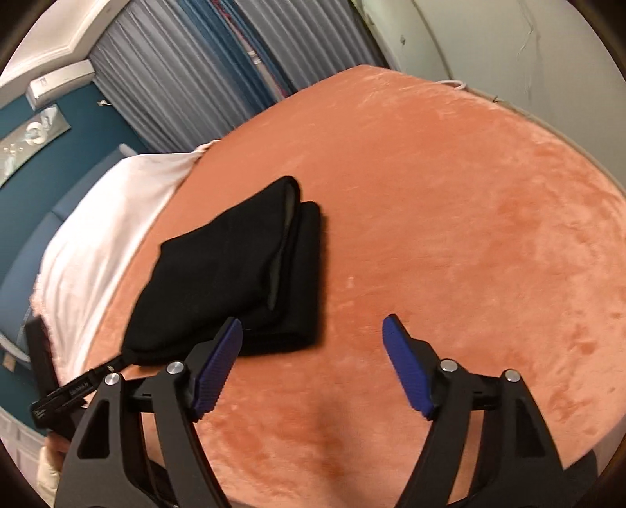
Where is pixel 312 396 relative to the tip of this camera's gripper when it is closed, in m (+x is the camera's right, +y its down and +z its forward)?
(0.000, 0.062, 0.016)

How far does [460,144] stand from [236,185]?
1.586 feet

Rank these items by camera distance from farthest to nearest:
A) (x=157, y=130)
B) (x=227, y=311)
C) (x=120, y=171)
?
(x=157, y=130) > (x=120, y=171) > (x=227, y=311)

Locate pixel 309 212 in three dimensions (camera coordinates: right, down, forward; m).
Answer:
(-0.002, -0.044, 0.256)

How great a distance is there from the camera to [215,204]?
543mm

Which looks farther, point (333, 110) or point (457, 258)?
point (333, 110)

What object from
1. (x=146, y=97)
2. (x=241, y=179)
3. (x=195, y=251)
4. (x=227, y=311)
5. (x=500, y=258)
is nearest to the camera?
(x=500, y=258)

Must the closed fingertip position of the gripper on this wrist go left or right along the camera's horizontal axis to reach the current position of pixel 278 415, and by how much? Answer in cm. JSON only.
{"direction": "left", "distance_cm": 2.4}

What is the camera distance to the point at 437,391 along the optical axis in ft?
0.20

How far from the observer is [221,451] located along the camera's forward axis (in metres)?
0.14

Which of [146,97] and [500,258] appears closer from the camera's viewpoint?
[500,258]

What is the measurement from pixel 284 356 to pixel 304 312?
43 millimetres

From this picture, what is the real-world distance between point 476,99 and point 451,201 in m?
0.31

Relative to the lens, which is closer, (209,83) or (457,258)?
(457,258)

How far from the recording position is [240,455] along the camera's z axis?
13.0 cm

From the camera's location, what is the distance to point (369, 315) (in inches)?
6.60

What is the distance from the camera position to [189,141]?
6.441ft

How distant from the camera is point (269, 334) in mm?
170

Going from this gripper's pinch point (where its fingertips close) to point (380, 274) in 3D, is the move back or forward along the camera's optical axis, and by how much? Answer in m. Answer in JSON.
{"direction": "forward", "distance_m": 0.057}

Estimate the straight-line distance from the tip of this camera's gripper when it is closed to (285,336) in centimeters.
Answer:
5.2

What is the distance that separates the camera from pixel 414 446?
93mm

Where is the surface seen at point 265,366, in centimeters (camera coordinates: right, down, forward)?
(-3.7, 9.3, 18.1)

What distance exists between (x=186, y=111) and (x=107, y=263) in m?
1.74

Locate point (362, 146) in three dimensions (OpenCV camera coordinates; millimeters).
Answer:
(82, -172, 353)

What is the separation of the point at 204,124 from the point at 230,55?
704 mm

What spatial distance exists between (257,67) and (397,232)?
204.2 cm

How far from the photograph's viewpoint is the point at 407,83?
502 millimetres
